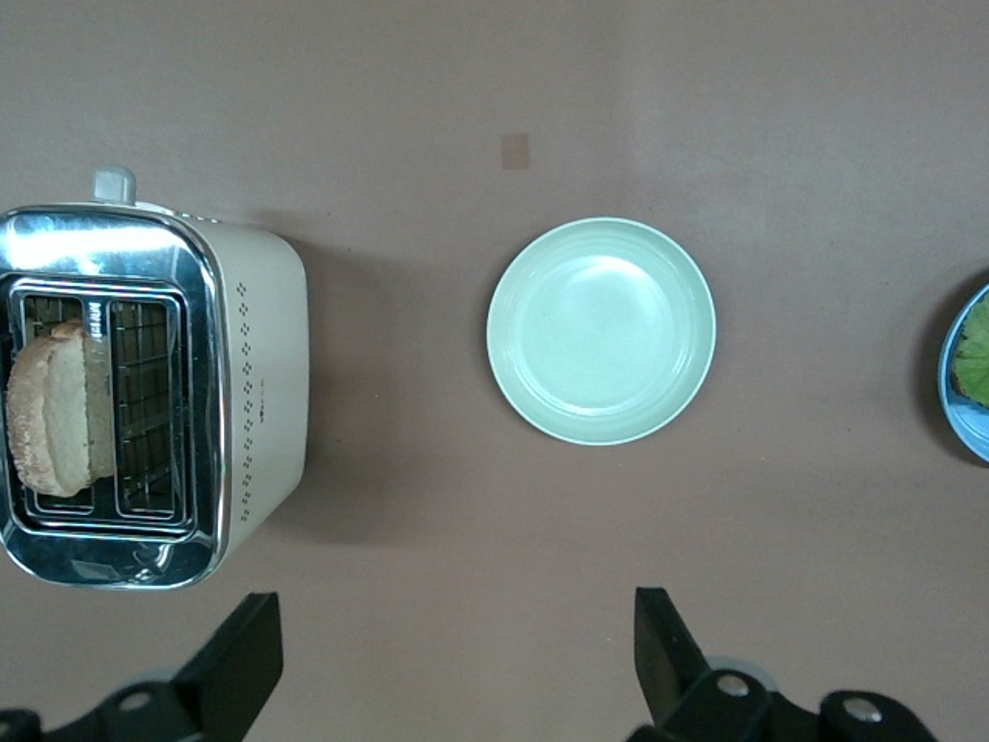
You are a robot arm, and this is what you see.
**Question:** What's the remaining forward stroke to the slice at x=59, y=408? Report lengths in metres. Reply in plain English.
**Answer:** The remaining forward travel before the fingers are even with the slice at x=59, y=408 is 0.179 metres.

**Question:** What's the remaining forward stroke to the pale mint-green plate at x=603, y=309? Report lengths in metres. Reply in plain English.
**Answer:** The remaining forward travel before the fingers are even with the pale mint-green plate at x=603, y=309 is 0.378 metres.

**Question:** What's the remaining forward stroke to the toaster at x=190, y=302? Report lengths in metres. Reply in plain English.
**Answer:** The remaining forward travel before the fingers are even with the toaster at x=190, y=302 is 0.204 metres.

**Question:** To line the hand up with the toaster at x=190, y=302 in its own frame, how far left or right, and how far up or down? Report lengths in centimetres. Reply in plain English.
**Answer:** The sideways and vertical offset from the gripper's axis to the toaster at x=190, y=302 is 17.7 centimetres left and 9.0 centimetres up.

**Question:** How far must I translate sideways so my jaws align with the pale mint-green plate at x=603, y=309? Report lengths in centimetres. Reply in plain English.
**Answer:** The TCP must translate sideways to align with the pale mint-green plate at x=603, y=309, by 10.2 centimetres right.

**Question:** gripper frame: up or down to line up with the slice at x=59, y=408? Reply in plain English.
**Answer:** For pointing at the slice at x=59, y=408, the required vertical shift in the gripper's own frame is up.

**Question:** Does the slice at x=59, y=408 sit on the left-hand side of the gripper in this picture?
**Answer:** yes

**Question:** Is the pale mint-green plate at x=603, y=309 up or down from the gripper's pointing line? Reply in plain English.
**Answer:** To aim directly at the pale mint-green plate at x=603, y=309, the end effector must shift, in its own frame, up.

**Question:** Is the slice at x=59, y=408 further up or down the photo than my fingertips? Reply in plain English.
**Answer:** In the photo, the slice at x=59, y=408 appears further up.

